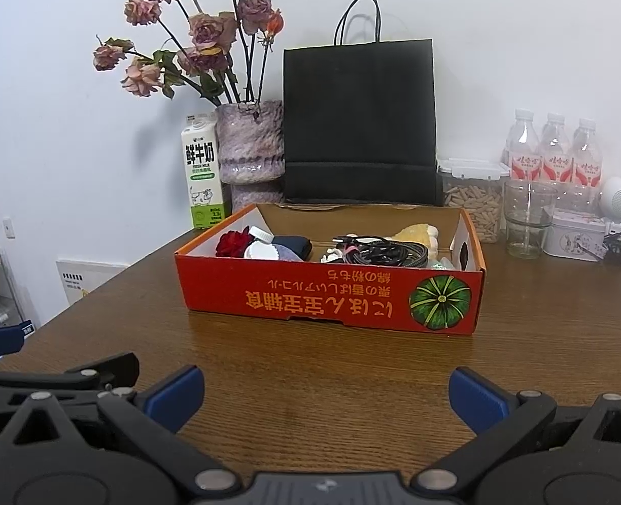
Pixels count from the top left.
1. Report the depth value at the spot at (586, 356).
0.283m.
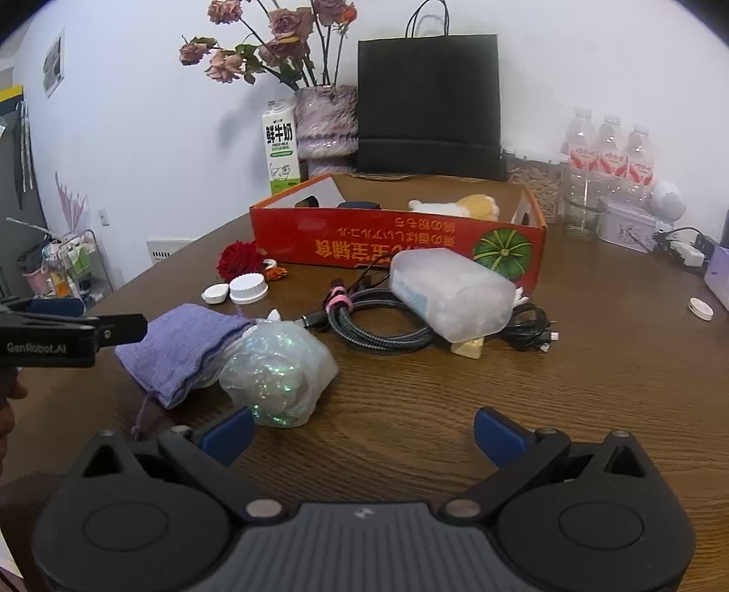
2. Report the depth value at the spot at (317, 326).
0.275m.
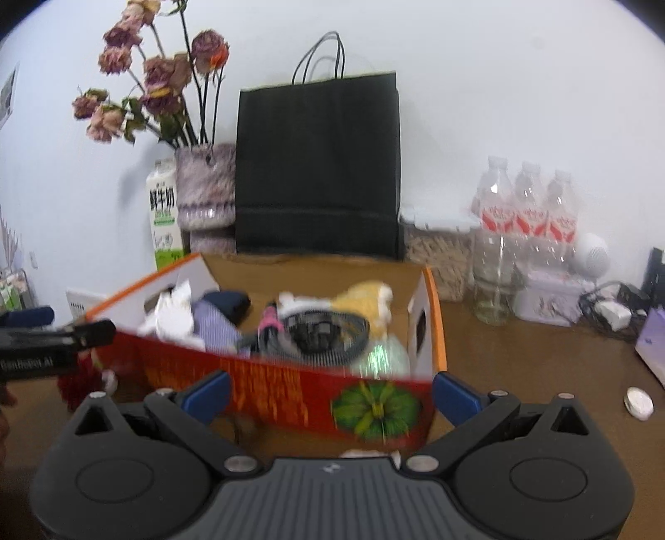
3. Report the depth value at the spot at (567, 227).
0.382m.
